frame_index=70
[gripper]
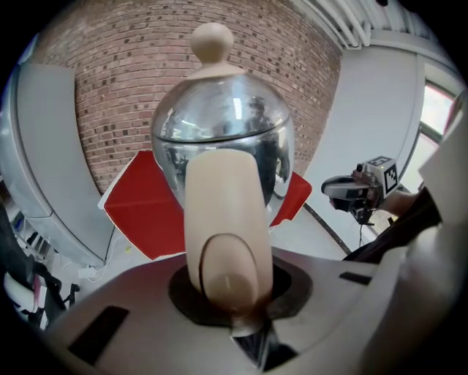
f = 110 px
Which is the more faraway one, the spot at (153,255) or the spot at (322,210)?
spot at (322,210)

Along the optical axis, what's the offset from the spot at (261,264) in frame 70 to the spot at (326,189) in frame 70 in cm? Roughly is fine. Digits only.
14

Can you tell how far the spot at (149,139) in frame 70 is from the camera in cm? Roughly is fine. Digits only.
70

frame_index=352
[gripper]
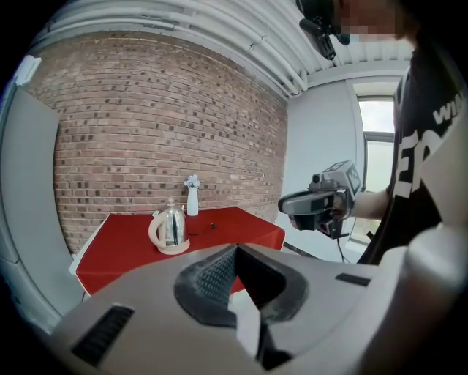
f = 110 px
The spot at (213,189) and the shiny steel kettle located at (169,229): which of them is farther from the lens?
spot at (213,189)

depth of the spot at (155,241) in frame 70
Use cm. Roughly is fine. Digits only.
47

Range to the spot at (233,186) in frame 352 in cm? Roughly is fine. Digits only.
122

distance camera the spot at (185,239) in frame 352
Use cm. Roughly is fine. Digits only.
46

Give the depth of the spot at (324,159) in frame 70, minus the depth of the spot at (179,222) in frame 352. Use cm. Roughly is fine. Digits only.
88

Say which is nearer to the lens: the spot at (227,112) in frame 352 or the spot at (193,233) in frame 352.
spot at (193,233) in frame 352

